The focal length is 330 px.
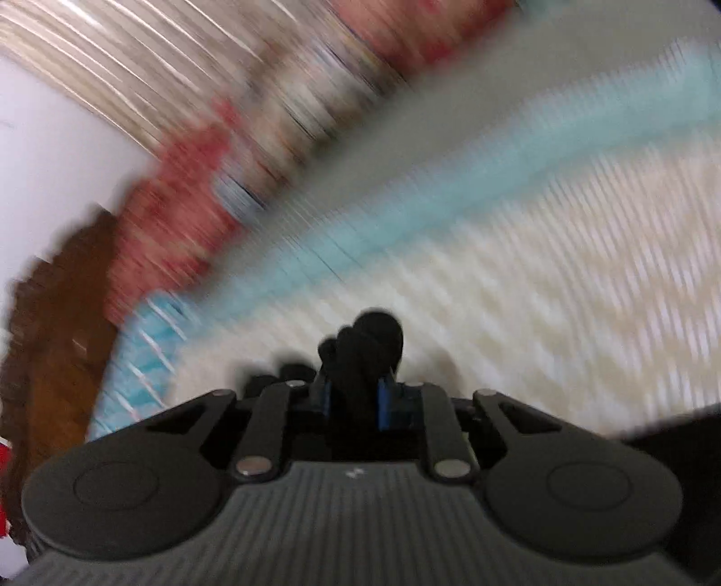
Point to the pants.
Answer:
(367, 343)

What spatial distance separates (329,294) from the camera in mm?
349

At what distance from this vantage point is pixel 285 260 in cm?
46.1

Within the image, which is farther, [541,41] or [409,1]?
[409,1]

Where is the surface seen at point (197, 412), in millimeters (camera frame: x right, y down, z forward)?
(-40, 31, 75)

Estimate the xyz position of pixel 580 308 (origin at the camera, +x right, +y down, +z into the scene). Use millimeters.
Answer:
(123, 10, 152)

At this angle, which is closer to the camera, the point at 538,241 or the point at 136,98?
the point at 538,241

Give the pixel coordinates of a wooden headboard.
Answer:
(59, 316)

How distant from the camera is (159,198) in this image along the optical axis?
0.895 meters

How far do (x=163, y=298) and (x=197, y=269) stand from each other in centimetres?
15.4

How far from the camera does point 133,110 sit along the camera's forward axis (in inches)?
41.02

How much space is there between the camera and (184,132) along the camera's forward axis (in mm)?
919

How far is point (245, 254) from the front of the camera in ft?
1.942

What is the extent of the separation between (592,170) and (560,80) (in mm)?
119

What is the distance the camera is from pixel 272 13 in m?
0.777

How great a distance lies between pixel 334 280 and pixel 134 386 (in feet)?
2.166

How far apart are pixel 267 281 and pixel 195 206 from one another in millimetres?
376

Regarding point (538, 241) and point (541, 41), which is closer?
point (538, 241)

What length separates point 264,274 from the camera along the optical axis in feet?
1.621
